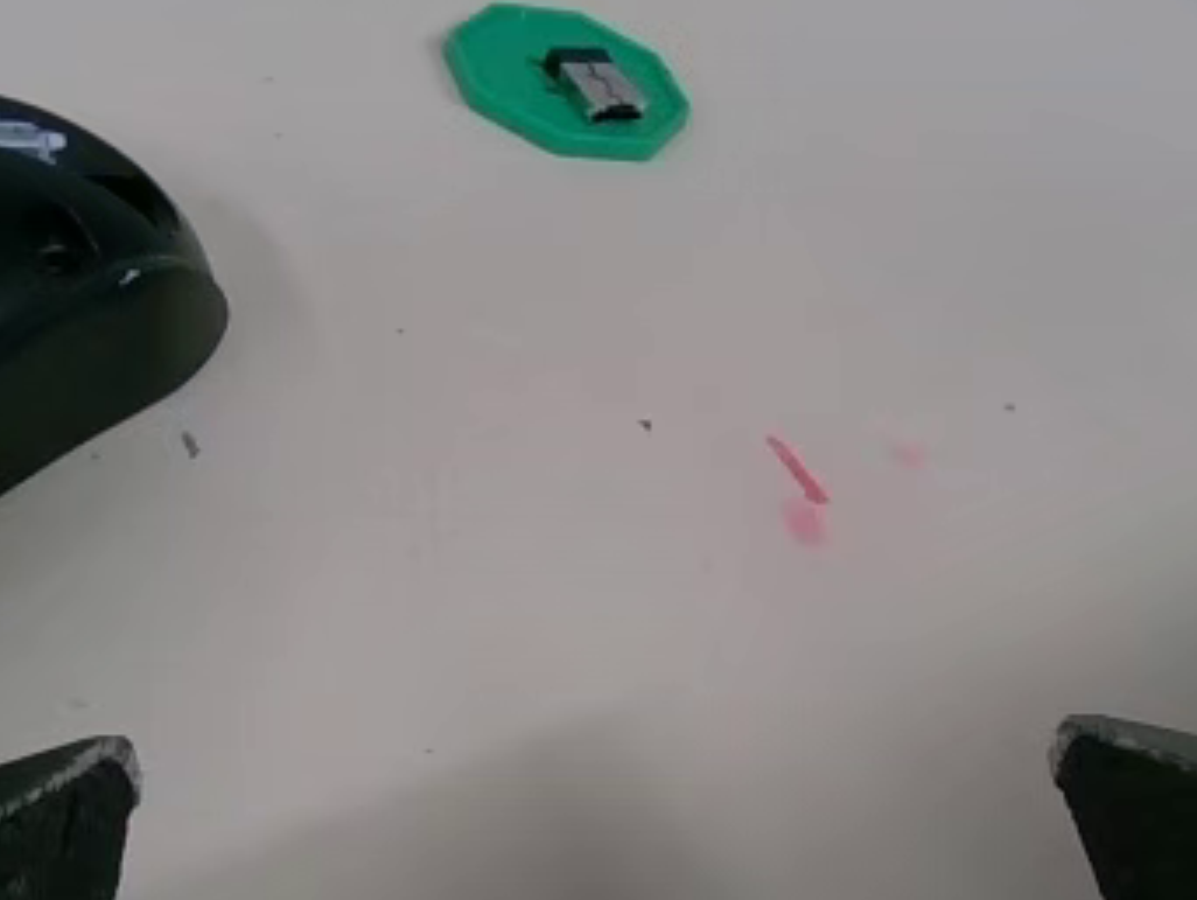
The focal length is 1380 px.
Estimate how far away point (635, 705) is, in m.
0.168
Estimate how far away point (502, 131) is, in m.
0.238
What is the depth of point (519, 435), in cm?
19.2
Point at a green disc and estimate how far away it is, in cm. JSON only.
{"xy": [551, 75], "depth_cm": 25.0}
